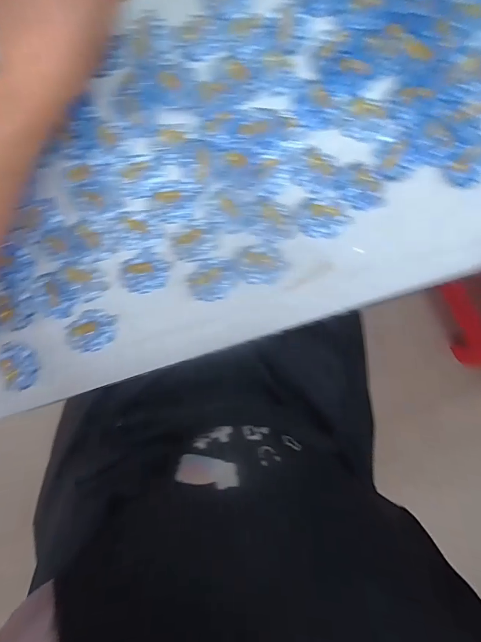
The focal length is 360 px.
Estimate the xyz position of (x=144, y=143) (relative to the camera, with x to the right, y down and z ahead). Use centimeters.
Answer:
(-7.4, -13.6, 25.9)

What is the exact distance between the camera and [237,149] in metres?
0.26

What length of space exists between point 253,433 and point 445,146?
0.26 metres

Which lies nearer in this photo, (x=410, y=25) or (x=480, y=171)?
(x=410, y=25)

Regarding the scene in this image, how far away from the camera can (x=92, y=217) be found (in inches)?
10.39

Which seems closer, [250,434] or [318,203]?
[318,203]

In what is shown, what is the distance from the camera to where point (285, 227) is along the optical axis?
277mm

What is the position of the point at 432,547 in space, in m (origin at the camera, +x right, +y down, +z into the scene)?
(0.137, 0.160, 0.301)

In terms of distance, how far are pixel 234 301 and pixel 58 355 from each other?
146mm

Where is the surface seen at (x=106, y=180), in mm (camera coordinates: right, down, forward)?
(-103, -108, 260)

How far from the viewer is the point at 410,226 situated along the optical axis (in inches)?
10.96

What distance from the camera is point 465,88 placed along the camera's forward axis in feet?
0.84

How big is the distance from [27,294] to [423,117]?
33.0cm

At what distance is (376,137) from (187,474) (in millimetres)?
279

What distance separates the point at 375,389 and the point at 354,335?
75.1cm

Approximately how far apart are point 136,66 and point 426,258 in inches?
10.24

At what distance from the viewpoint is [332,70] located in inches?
9.89

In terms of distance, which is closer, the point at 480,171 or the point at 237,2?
the point at 237,2

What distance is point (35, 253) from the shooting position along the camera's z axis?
27.2 cm

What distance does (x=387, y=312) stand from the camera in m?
1.09

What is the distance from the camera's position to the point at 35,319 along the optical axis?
28.2 cm
